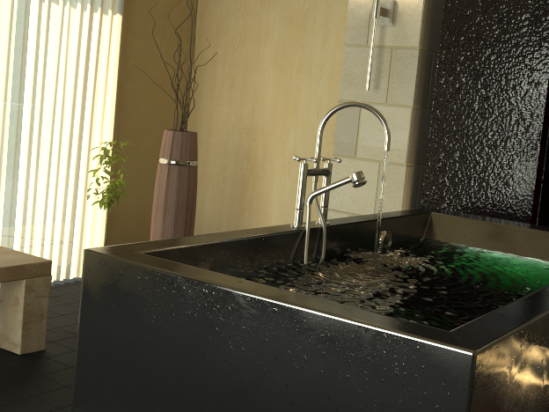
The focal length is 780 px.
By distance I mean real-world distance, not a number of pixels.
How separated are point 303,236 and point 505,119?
159cm

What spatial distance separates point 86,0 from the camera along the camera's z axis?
14.8 ft

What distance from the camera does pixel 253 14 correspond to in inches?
199

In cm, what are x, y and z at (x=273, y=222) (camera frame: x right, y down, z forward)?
(-1, 10, 504)

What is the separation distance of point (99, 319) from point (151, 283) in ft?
0.69

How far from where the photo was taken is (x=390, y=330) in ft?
5.04

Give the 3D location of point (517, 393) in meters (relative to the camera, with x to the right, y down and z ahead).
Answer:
(0.53, 0.41, 1.70)

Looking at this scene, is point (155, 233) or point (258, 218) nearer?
point (155, 233)

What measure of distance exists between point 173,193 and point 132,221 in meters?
0.94

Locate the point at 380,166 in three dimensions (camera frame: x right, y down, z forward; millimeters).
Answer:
(575, -212, 4202)

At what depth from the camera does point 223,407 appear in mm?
1793

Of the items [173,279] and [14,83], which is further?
[14,83]

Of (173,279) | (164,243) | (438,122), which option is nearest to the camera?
(173,279)

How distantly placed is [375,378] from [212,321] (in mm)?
426

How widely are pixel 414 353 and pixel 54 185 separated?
11.3 feet

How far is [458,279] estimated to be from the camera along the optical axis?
8.81 ft

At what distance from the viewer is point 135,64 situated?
16.2 feet

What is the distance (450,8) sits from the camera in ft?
12.9

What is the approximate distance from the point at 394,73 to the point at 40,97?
6.44 ft

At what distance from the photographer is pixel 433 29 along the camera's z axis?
4.14 m

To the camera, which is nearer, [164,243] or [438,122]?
[164,243]

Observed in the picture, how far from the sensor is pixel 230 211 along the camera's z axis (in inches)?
206

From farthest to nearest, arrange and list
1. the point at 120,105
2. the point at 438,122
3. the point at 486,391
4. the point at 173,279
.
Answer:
1. the point at 120,105
2. the point at 438,122
3. the point at 173,279
4. the point at 486,391
